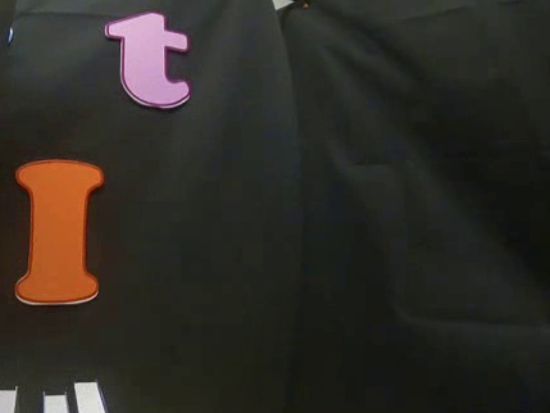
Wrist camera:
Quick one: depth of the surface at (18, 307)? Round it.

0.64 m

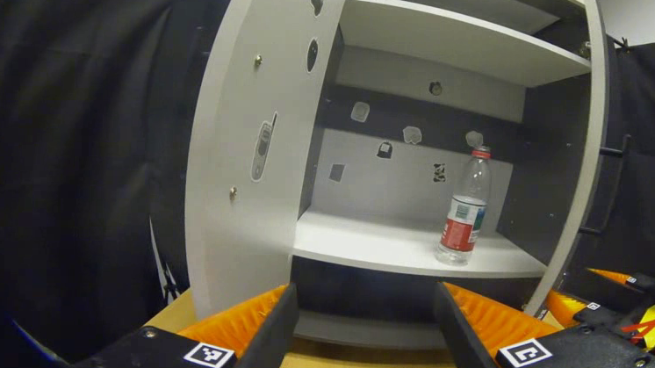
Quick one: depth of the surface at (430, 92)? Round it.

0.62 m

